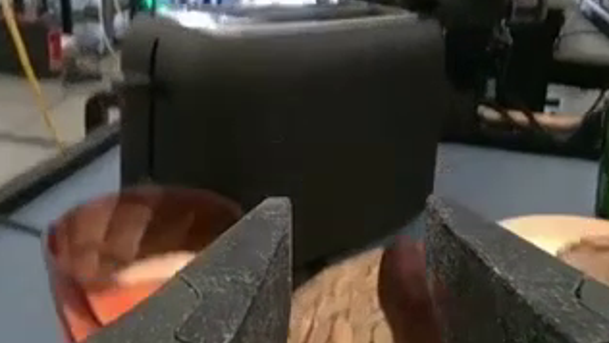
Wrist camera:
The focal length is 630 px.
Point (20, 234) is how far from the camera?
0.483 m.

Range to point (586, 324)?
0.064 m.

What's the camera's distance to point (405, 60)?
0.453 m.

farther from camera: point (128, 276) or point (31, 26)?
Point (31, 26).

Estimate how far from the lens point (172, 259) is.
0.311 m.

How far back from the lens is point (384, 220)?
0.493 m.

